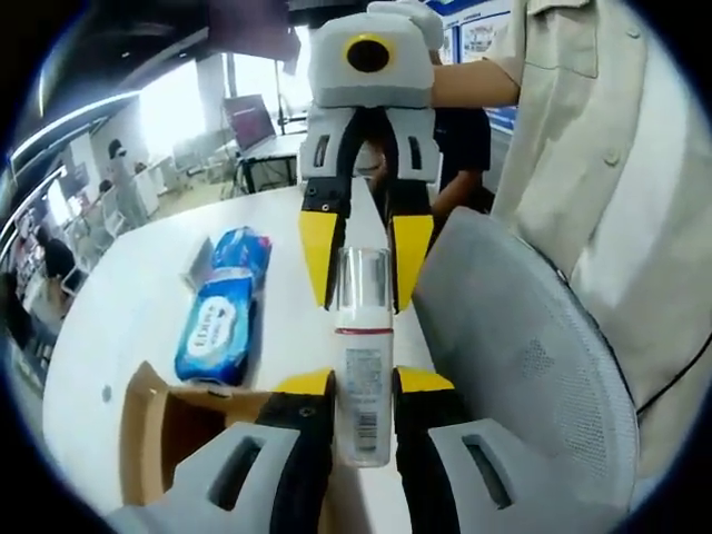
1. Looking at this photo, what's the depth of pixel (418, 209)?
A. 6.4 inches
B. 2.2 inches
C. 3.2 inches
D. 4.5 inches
D
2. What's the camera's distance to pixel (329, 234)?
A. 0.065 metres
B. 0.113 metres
B
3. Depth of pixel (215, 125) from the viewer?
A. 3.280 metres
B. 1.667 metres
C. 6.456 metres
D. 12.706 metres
A
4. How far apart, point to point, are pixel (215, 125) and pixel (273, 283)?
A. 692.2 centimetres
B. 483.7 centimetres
B
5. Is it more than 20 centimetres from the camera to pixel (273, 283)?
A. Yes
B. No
A
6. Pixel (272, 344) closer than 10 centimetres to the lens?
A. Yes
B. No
B
